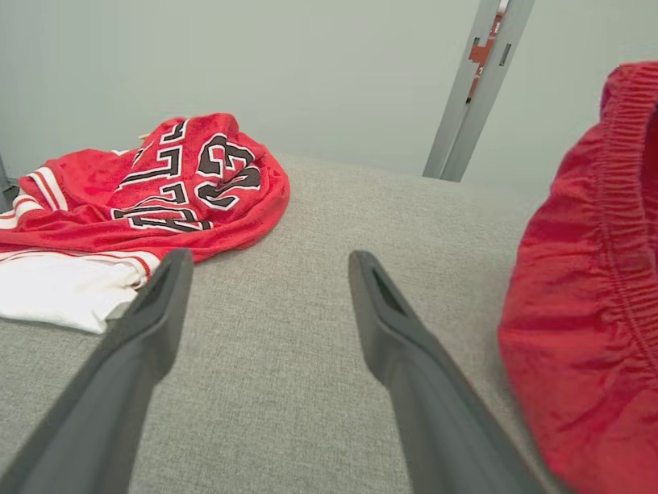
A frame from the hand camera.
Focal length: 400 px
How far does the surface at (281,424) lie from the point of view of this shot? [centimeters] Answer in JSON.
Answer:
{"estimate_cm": 19.9}
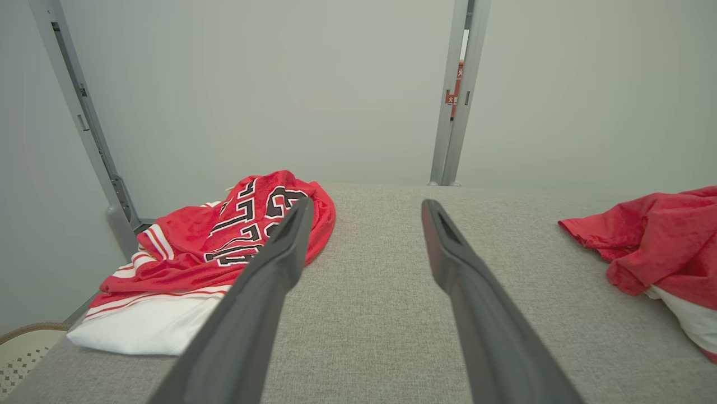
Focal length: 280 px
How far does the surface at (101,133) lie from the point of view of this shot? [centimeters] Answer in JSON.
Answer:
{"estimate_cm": 76.0}
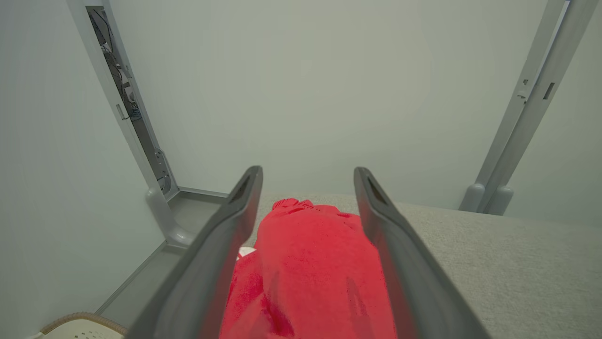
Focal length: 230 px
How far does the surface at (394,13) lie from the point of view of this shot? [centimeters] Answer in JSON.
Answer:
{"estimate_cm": 43.5}
